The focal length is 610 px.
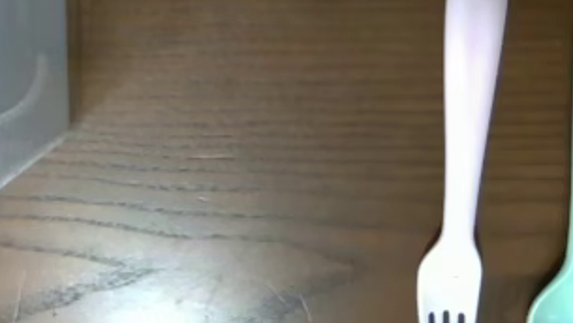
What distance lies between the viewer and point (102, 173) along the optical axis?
244mm

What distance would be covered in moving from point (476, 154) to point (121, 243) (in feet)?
0.481

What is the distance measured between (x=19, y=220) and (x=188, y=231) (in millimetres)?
71

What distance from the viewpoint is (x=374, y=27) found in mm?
233

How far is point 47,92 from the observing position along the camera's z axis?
0.234 m

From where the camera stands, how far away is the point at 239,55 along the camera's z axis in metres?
0.235

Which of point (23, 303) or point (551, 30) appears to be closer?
point (551, 30)

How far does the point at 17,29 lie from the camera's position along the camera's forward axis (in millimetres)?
231

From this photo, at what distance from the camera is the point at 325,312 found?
10.08 inches

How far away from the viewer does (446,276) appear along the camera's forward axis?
24.9 centimetres

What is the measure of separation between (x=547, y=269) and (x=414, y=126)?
0.082 meters

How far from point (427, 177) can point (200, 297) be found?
0.106 meters

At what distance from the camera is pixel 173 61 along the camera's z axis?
23.5cm

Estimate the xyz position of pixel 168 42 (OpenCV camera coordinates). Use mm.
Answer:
(-46, -46, 233)

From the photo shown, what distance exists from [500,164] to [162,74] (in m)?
0.137

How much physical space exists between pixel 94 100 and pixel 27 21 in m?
0.039

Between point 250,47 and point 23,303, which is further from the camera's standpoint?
point 23,303

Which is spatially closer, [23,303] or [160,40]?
[160,40]

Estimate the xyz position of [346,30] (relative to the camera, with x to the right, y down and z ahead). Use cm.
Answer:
(2.3, -4.9, 23.3)

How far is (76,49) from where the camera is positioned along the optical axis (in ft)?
0.768

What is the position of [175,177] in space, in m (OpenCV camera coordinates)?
(-0.045, 0.006, 0.244)
